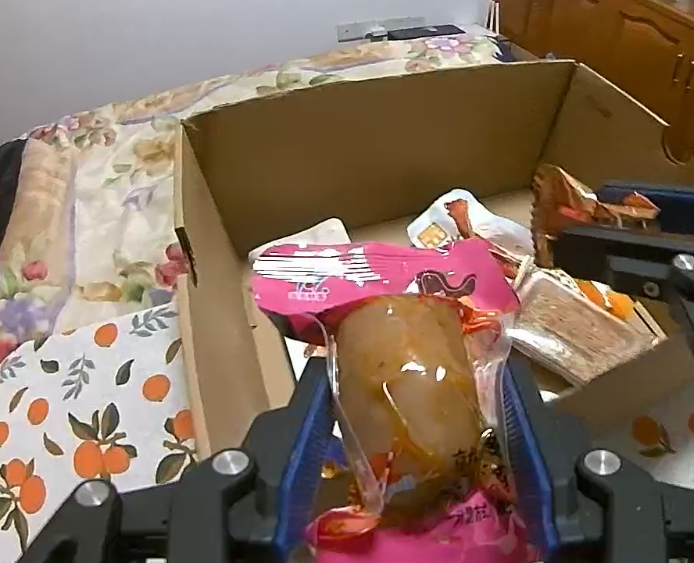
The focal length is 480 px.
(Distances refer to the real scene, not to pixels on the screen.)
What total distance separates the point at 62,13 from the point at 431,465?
2070 mm

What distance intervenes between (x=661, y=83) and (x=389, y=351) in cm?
162.7

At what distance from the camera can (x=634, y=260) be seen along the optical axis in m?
0.12

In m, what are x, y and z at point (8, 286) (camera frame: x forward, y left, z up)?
(0.609, 0.528, -0.018)

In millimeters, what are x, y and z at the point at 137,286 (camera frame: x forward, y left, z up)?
(722, 338, -13)

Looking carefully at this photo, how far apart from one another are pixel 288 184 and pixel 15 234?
2.102 feet

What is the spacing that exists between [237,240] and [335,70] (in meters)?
1.02

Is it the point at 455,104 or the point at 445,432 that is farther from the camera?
the point at 455,104

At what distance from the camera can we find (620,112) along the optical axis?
0.957 ft

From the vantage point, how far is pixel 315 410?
101 millimetres

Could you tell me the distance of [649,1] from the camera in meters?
1.12

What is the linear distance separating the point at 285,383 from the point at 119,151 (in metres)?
0.93

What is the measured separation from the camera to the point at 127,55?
5.475ft

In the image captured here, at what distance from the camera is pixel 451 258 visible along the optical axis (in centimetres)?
14.4

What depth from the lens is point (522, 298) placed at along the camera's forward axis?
0.28 metres

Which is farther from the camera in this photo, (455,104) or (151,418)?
(455,104)

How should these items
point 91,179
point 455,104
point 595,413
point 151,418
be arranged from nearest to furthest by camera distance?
1. point 595,413
2. point 151,418
3. point 455,104
4. point 91,179

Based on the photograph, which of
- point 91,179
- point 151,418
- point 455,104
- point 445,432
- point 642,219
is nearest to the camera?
point 445,432

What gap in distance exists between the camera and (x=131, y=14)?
5.090 feet

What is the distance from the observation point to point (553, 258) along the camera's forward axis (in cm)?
14.8

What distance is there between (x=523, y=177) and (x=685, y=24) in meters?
1.26

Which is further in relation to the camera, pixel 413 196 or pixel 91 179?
pixel 91 179

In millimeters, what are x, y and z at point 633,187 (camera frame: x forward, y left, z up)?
(148, -102, 33)
